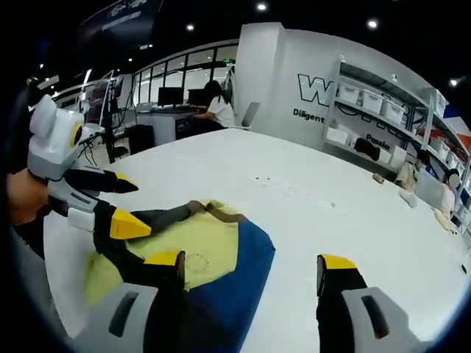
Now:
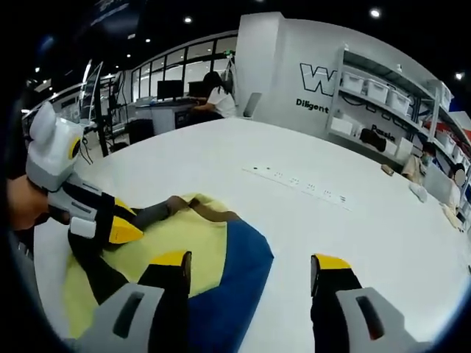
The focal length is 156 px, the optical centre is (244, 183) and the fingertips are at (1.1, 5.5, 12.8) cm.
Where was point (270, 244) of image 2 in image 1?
[272, 240]
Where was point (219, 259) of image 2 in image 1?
[232, 252]
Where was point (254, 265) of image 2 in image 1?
[260, 256]
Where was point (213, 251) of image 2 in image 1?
[227, 245]
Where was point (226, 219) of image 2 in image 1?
[236, 220]
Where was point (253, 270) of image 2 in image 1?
[259, 260]
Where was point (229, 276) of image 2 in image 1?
[240, 264]
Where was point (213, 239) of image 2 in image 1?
[226, 236]
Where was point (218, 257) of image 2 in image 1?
[231, 250]
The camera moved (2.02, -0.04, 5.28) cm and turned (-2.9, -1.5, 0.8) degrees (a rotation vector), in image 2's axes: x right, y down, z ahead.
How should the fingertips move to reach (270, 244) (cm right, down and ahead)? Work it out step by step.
Match in image 1: (272, 240)
Lens distortion: small
Corrected for the turn = (272, 240) rotated by (2.9, 1.5, -0.8) degrees = (276, 231)
Shift in y = 231 − 244 = -13 px
Pixels from centre = 231 − 183 = 48 px
Depth = (focal length × move down − pixels from centre × move ahead) ÷ shift = (156 × (-0.04) − 48 × 5.28) ÷ (-13) = (-6.24 − 253.44) ÷ (-13) = -259.68 ÷ (-13) = 20.0 cm
Right of the camera ≈ 3.6 cm
Down from the camera ≈ 8.3 cm
From the fingertips = (right, down, depth) − fingertips = (3.6, 8.3, 20.0) − (1.1, 5.5, 12.8) = (2.5, 2.8, 7.2) cm
Between the fingers? no
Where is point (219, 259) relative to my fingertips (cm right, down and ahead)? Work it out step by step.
Match in image 1: (232, 252)
Lens distortion: too large to triangulate
Estimated depth ≈ 17.4 cm
Right of the camera ≈ -3.0 cm
Down from the camera ≈ 9.4 cm
From the fingertips = (right, down, depth) − fingertips = (-3.0, 9.4, 17.4) − (1.1, 5.5, 12.8) = (-4.1, 3.9, 4.6) cm
Between the fingers? no
